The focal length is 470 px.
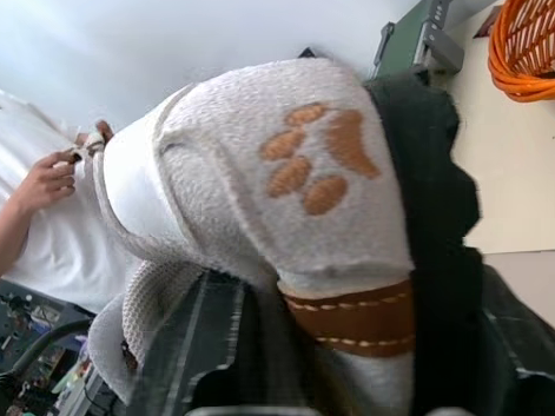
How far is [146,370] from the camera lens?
0.064m

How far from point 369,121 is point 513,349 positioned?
3.8cm

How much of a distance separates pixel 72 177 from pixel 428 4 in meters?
0.698

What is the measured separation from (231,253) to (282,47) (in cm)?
87.5

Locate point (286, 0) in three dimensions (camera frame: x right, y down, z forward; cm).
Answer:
(1.7, -34.3, 78.4)

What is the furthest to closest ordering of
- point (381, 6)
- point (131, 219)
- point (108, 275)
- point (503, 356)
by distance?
point (108, 275) → point (381, 6) → point (131, 219) → point (503, 356)

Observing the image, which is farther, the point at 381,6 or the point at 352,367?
the point at 381,6

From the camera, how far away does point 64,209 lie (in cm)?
95.7

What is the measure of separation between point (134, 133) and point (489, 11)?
2.064ft

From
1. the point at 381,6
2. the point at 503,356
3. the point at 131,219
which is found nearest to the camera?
the point at 503,356

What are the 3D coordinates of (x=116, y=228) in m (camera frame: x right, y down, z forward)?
(-0.030, 0.004, 0.088)

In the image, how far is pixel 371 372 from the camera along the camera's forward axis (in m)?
0.066

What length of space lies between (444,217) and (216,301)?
0.126ft

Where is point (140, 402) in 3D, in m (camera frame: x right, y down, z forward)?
(-0.019, 0.028, 0.065)

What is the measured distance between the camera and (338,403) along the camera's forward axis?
7.1cm

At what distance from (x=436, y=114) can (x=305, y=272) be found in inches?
1.25

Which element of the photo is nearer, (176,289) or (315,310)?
(315,310)

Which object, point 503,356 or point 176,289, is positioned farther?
point 176,289

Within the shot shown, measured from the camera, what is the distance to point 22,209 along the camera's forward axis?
2.998 feet

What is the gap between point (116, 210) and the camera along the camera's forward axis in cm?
8.5

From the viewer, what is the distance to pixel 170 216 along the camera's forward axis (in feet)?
0.239

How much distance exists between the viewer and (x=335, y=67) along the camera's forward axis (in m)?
0.075

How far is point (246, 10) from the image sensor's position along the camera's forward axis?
841mm
